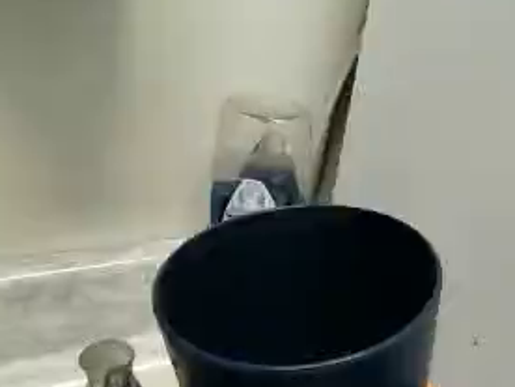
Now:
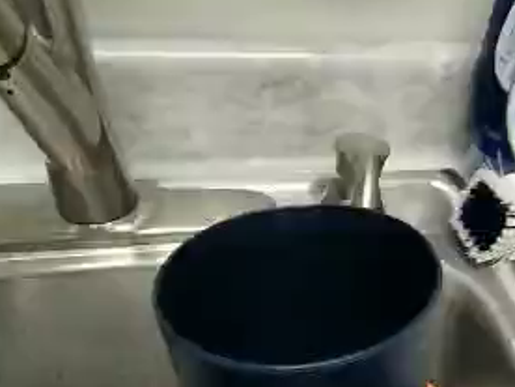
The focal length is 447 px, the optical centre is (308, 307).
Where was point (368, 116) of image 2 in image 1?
[127, 307]
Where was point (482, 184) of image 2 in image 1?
hidden
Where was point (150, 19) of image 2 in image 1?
out of view
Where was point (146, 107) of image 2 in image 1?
out of view
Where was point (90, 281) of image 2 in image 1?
out of view
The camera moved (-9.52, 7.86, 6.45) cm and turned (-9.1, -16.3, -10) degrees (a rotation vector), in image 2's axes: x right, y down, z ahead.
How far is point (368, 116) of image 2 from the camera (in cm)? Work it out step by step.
In image 1: (127, 307)
Lens distortion: small
With the camera's turn undone = (127, 307) rotated by (9.1, 16.3, 10) degrees = (269, 218)
Disparity in y = 218 - 116 = 102 px
Pixels from centre = 218 - 307 = -89 px
Depth = (focal length * move down - pixels from centre * move ahead) / disparity = (447 * 7.86 - (-89) * 6.45) / 102 = (3513.42 - (-574.05)) / 102 = 4087.47 / 102 = 40.1 cm
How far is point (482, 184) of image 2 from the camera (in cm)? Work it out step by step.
In image 1: hidden, so can't triangulate
Depth: about 32.3 cm
